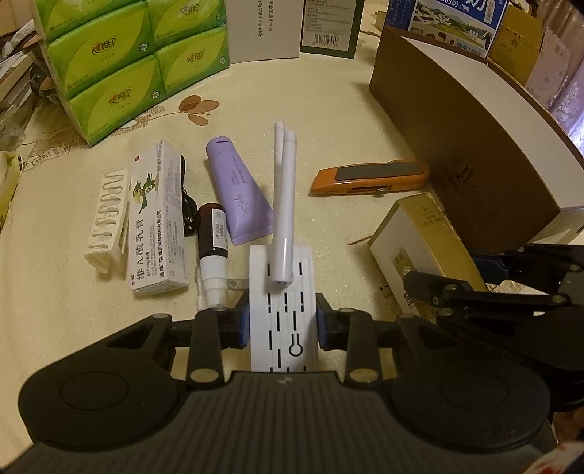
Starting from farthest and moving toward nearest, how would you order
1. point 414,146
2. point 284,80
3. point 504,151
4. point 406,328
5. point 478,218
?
1. point 284,80
2. point 414,146
3. point 478,218
4. point 504,151
5. point 406,328

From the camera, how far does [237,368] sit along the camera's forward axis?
16.7cm

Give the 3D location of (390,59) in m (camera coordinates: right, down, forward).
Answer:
(0.148, -0.241, 0.304)

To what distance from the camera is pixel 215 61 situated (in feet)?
1.20

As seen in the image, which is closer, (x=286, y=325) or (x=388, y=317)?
(x=286, y=325)

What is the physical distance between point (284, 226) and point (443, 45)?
44.2 centimetres

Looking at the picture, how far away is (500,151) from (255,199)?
8.70 inches

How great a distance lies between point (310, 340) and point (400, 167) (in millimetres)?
216

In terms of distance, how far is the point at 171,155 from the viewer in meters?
0.21

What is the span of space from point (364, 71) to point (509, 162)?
366mm

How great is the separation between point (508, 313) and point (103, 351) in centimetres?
15.1

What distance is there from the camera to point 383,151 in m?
0.30

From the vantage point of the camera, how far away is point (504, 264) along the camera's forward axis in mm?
131

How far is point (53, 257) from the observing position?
20.0 cm

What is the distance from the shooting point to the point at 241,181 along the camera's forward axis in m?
0.24

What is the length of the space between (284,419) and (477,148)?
0.26m

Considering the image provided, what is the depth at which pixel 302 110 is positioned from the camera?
335 millimetres

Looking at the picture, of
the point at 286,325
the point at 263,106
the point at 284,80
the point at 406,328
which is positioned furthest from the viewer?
the point at 284,80

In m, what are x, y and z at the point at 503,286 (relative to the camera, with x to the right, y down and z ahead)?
(0.227, 0.057, 0.209)

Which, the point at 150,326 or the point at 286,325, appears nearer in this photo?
the point at 150,326

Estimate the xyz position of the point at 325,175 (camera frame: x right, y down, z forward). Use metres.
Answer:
(0.039, -0.053, 0.253)

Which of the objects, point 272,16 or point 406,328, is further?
point 272,16

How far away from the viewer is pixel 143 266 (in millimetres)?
176
